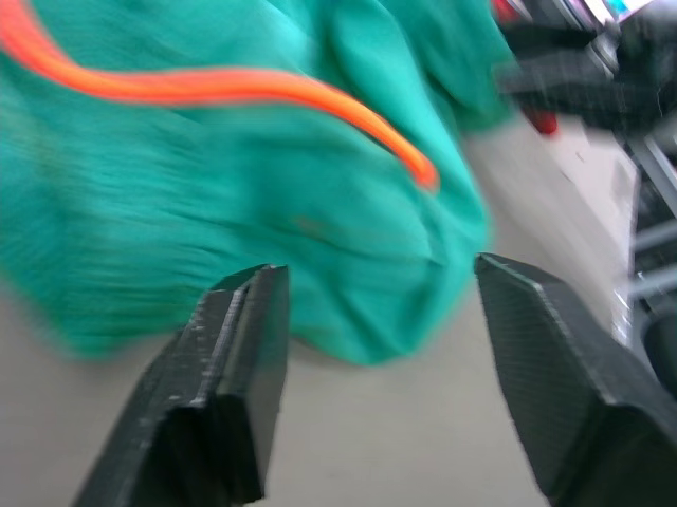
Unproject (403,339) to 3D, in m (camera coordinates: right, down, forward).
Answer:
(0.023, 0.031, 0.148)

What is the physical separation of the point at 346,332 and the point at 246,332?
76 mm

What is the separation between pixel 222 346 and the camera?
63 mm

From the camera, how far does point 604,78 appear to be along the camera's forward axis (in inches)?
8.41

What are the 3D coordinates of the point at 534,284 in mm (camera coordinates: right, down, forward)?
(34, 6, 73)

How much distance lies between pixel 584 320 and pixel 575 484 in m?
0.025

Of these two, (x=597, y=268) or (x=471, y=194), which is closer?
(x=471, y=194)

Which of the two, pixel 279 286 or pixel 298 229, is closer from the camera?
pixel 279 286

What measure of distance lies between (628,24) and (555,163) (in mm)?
221

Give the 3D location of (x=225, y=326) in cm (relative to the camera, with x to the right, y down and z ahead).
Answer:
(-1.8, 1.2, 6.6)

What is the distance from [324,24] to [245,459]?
166 millimetres

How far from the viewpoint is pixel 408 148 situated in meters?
0.119

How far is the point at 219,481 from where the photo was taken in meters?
0.063

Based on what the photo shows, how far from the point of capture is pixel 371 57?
0.157 meters

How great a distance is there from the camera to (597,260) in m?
0.379

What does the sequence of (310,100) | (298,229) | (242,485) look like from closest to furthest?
(242,485) < (310,100) < (298,229)

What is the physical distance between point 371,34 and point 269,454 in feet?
0.494

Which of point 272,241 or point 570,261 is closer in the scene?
point 272,241

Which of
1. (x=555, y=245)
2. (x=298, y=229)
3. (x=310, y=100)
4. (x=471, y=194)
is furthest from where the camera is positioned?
(x=555, y=245)

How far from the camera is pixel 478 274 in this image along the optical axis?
3.98 inches

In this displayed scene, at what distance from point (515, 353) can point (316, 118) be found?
0.242 feet

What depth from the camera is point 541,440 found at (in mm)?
68

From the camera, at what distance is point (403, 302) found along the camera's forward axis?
14.9 cm
